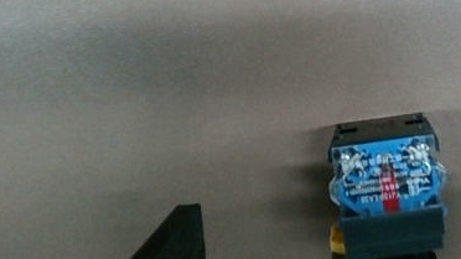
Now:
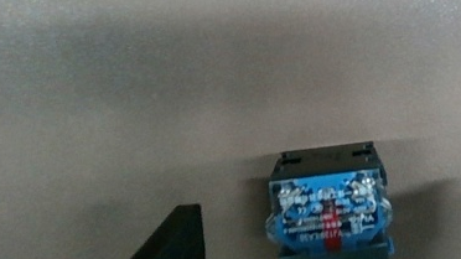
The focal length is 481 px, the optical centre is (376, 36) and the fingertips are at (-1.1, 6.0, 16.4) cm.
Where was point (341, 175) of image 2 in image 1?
[398, 141]
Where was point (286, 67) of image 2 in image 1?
[339, 43]
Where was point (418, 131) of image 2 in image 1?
out of view
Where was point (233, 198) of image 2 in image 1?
[294, 167]
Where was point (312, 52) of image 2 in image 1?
[363, 29]
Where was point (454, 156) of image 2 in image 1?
out of view
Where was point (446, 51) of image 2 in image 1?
out of view
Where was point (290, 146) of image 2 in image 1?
[345, 118]
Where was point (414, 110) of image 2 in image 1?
out of view
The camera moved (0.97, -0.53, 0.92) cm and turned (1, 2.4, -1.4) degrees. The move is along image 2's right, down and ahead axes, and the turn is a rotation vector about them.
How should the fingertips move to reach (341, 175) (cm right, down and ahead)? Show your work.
In image 1: (398, 141)
Lens distortion: small
Corrected for the turn = (398, 141) rotated by (-1, -2.4, 1.4) degrees = (375, 150)
Parallax in x = 375 - 341 = 34 px
Pixels from centre = 375 - 376 = -1 px
Depth = (focal length × move right - pixels from centre × move ahead) / parallax = (481 × 0.97 - (-1) × 0.92) / 34 = (466.57 - (-0.92)) / 34 = 467.49 / 34 = 13.7 cm
Right of the camera = (x - centre x) × depth / focal length = (341 - 376) × 13.7 / 481 = -1.0 cm
Down from the camera = (y - centre y) × depth / focal length = (175 - 36) × 13.7 / 481 = 4.0 cm
Offset = (right, down, depth) - fingertips = (-1.0, 4.0, 13.7) - (-1.1, 6.0, 16.4) = (0.1, -2.0, -2.7) cm
Would closing now pinch that exact spot? no
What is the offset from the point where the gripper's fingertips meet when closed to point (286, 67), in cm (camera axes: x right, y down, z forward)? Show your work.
In image 1: (339, 43)
Lens distortion: small
Corrected for the turn = (339, 43) rotated by (-1, -2.4, 1.4) degrees = (318, 50)
Parallax in x = 318 - 286 = 32 px
Pixels from centre = 318 - 376 = -58 px
Depth = (focal length × move right - pixels from centre × move ahead) / parallax = (481 × 0.97 - (-58) × 0.92) / 32 = (466.57 - (-53.36)) / 32 = 519.93 / 32 = 16.2 cm
Right of the camera = (x - centre x) × depth / focal length = (286 - 376) × 16.2 / 481 = -3.0 cm
Down from the camera = (y - centre y) × depth / focal length = (67 - 36) × 16.2 / 481 = 1.0 cm
Offset = (right, down, depth) - fingertips = (-3.0, 1.0, 16.2) - (-1.1, 6.0, 16.4) = (-1.9, -5.0, -0.2) cm
Would closing now pinch that exact spot? no
